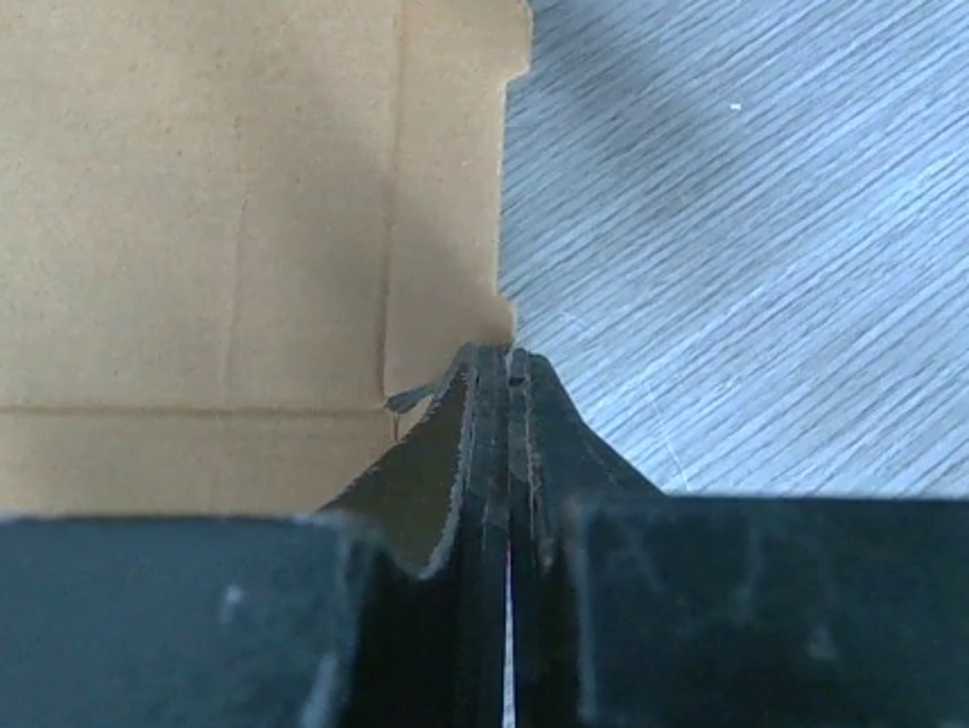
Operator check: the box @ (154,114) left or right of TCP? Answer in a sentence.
Aligning the TCP with the box requires a shift to the left.
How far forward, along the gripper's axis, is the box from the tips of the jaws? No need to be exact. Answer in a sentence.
The gripper's remaining advance to be level with the box is 4 cm.
